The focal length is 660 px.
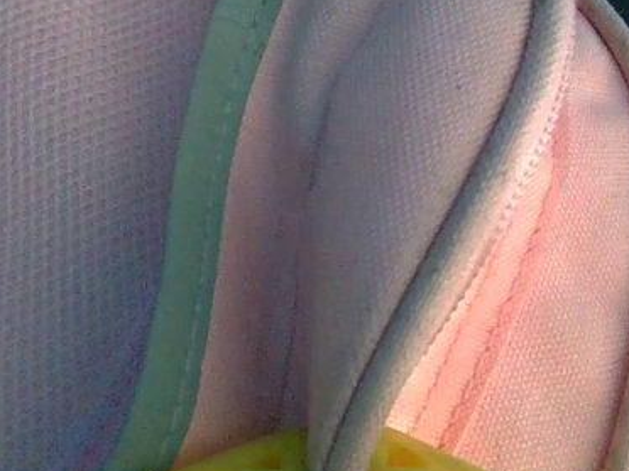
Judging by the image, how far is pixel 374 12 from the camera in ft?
0.30

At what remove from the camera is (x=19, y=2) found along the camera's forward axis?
0.347ft

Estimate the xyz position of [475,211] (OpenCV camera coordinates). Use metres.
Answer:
(0.019, -0.003, 0.076)

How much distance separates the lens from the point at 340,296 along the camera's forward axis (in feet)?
0.26

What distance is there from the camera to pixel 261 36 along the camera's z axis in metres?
0.10

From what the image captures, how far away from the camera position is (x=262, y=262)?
3.64 inches

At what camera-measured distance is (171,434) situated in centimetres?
8.8

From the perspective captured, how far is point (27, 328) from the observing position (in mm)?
100

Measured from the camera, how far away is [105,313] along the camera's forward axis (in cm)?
10.2

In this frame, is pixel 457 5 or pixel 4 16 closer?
pixel 457 5

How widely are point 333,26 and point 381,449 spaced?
0.191 feet

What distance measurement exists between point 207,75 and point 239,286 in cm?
3.1

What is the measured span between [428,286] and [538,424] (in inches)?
1.52

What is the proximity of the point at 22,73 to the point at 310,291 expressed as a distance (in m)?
0.06

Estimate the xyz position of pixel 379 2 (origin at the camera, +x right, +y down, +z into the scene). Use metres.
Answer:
(0.009, -0.033, 0.093)

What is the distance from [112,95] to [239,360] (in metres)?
0.05

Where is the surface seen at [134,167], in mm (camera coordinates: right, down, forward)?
(-28, -11, 104)

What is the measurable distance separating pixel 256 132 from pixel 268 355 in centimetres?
3.2

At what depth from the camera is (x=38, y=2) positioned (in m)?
0.11

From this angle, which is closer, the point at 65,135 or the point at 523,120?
the point at 523,120
